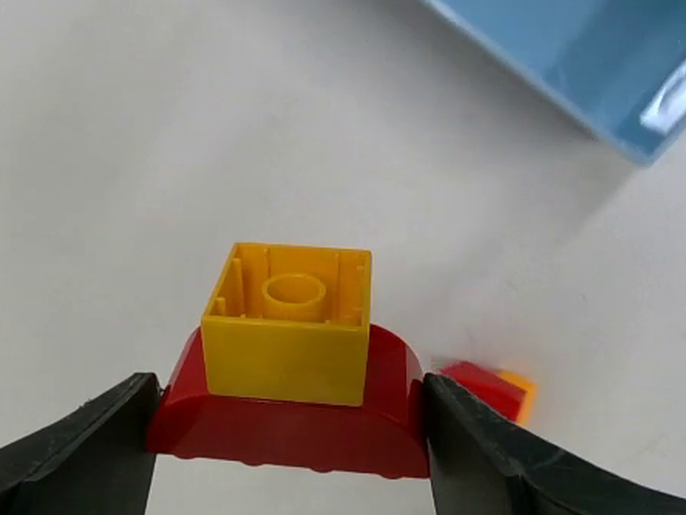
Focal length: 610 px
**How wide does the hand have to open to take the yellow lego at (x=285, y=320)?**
around 1.3 inches

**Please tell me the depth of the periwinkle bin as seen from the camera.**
around 8.6 inches

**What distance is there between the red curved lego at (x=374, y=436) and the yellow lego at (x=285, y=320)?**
around 1.2 inches

